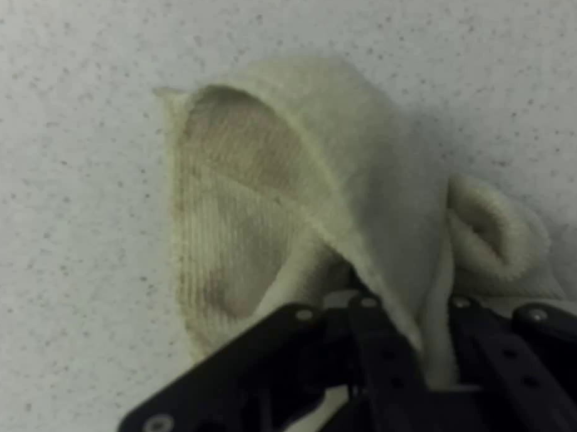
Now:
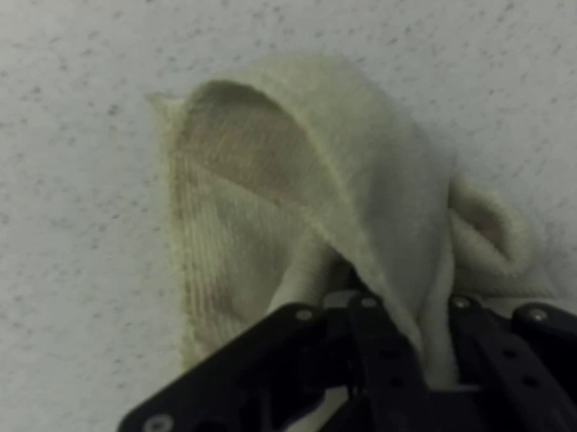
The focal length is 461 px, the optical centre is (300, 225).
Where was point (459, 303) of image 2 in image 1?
on the gripper
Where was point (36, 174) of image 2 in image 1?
[277, 34]
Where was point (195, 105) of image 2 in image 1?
moved
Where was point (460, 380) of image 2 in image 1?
on the gripper
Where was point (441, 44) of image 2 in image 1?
out of view
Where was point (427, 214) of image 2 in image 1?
moved
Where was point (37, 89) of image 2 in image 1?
out of view
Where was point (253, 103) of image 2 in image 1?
moved
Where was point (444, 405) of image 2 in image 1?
on the gripper
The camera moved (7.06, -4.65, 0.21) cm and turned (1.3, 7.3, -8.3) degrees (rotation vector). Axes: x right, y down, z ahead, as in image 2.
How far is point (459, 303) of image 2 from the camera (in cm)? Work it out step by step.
In image 1: it moves with the camera, so can't triangulate
Estimated depth ≈ 12.6 cm
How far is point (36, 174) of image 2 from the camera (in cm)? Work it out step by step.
In image 1: (277, 34)
Lens distortion: small
Without the rotation = (277, 34) rotated by (-1.3, -7.3, 8.3) degrees = (245, 39)
Shift in x = 245 - 36 = 209 px
Pixels from centre = 245 - 300 = -55 px
Depth = (focal length * move right - pixels from centre * move ahead) / shift = (461 * 7.06 - (-55) * 0.21) / 209 = (3254.66 - (-11.55)) / 209 = 3266.21 / 209 = 15.6 cm
